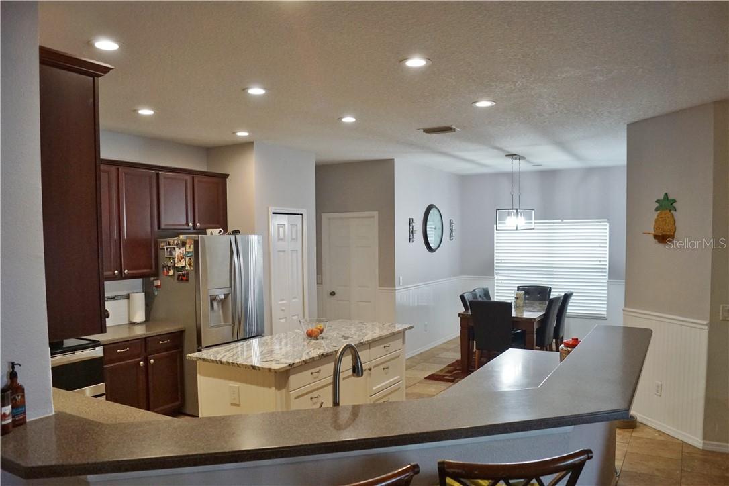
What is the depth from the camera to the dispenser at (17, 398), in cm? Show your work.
Opposite edges: (15, 362), (20, 425)
True span across the line of sight ≈ 23.8 cm
Span in the image = sqrt((20 - 15)^2 + (425 - 362)^2) = 63 px
Focal length ≈ 550 px
Depth = focal length * true span / span in the image = 550 * 23.8 / 63 = 207.8 cm
